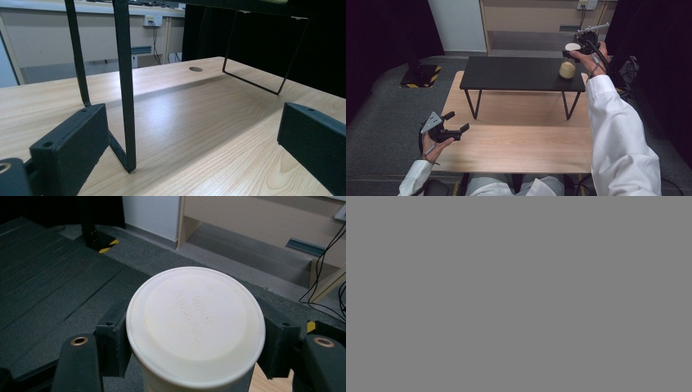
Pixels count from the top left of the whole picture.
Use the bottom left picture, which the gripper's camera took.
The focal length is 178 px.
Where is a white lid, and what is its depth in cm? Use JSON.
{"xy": [194, 326], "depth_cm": 7.8}
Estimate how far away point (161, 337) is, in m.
0.074
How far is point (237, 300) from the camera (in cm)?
8.7
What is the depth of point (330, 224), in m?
1.104
